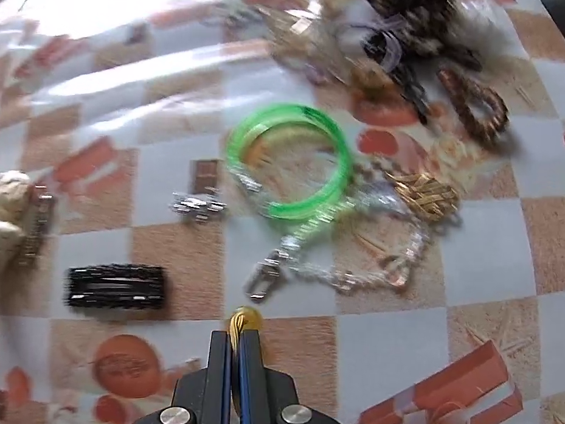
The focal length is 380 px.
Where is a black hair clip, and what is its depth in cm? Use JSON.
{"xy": [103, 284], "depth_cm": 23.9}
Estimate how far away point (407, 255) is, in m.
0.201
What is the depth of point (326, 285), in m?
0.210
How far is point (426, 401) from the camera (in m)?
0.178
